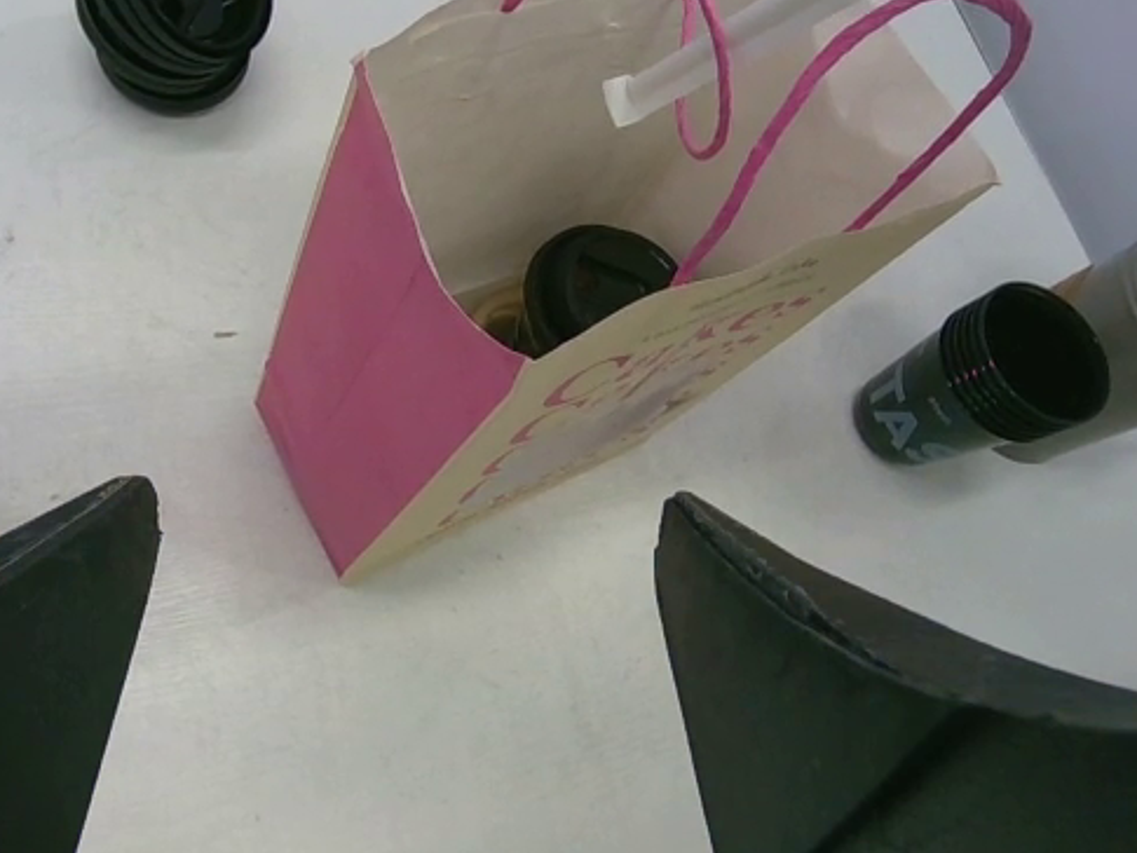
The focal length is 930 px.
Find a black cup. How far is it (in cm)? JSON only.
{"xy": [1013, 371], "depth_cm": 55.4}
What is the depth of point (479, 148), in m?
0.370
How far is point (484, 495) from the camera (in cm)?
42.6
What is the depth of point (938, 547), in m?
0.600
